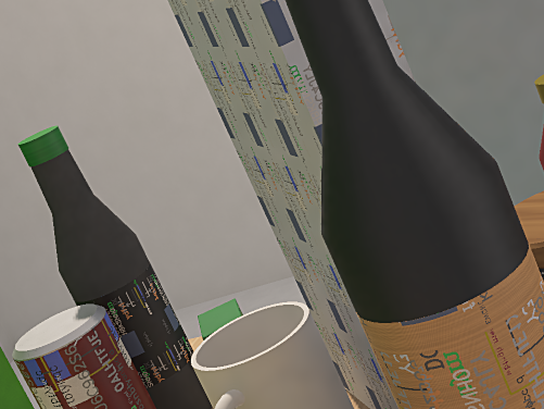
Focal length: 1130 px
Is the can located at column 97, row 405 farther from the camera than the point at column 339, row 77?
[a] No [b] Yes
b
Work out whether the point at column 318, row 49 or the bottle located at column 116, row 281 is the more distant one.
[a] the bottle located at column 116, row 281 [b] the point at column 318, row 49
a
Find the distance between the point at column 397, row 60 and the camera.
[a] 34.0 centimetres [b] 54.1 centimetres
b
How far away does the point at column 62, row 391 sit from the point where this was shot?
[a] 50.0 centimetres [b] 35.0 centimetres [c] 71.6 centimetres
c
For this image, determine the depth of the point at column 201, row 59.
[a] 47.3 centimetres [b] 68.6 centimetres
b
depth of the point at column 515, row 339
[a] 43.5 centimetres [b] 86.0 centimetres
a
